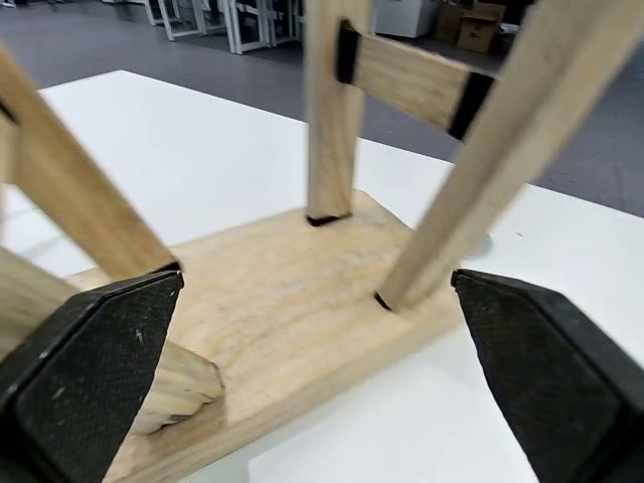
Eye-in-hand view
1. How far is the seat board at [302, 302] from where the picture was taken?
0.194 m
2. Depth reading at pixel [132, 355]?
0.073 m
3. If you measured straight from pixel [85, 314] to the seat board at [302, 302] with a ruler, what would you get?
0.139 m
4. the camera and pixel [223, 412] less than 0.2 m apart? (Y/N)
Y
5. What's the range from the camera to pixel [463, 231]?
0.140 m
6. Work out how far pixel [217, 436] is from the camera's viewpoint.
0.139 m
